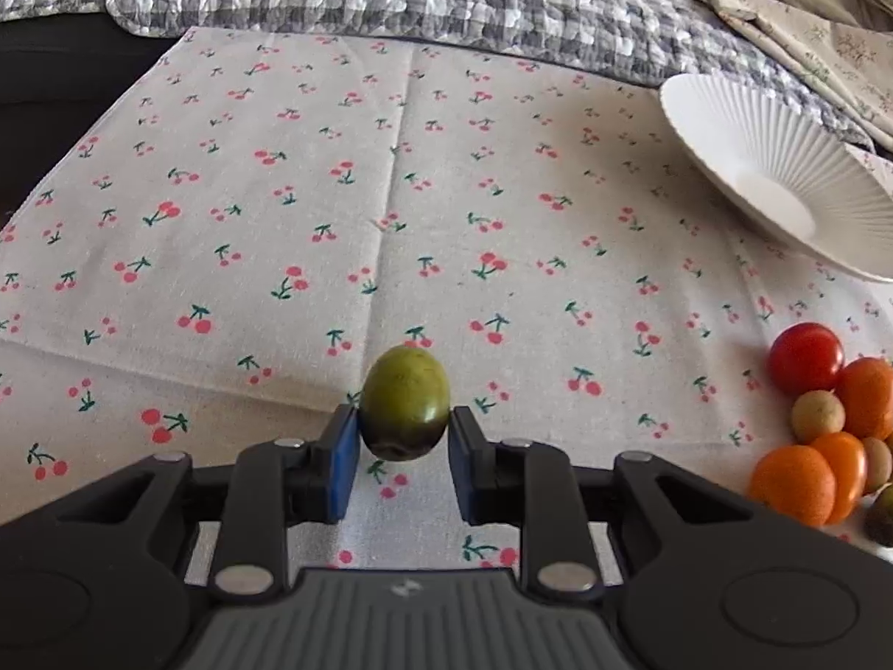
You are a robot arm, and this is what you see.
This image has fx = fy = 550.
Prompt: Suppose two grippers wait at opposite side edges of the image. Which one, left or right, has the shorter reach to the small orange at (794, 480)?
Response: right

Prompt: After rotating the image 180 degrees, would the small orange at (794, 480) be shown higher than the red tomato at (807, 357)?
Response: yes

Prompt: Which of the small orange at (794, 480) or the red tomato at (807, 357) sits with a smaller gap to the image's upper border?
Response: the red tomato

Prompt: If the arm reached for the image centre instead of the orange tomato at (868, 384), which way would it need to shift to reach the orange tomato at (868, 384), right or left?
Response: right

Prompt: A pointer held at the green fruit at (405, 391) should indicate the small orange at (794, 480). Which way in the image does it aim horizontally, right or left?
Response: right

Prompt: Moving the red tomato at (807, 357) away from the photo's centre by pulling: which side is the puller on, right or left?
Response: right

